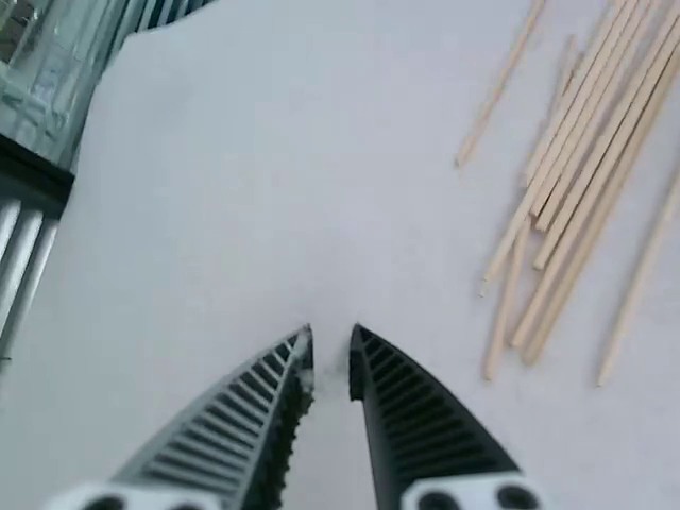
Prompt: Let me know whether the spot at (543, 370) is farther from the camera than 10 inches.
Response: No.

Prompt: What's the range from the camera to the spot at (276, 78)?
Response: I'd estimate 14.2 inches.

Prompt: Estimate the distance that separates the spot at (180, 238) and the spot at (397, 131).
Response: About 7.0 inches apart.

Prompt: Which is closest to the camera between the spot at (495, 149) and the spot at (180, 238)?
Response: It's the spot at (495, 149).

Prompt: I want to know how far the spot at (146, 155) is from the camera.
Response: Around 16.0 inches.

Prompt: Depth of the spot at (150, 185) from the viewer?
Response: 15.5 inches from the camera.

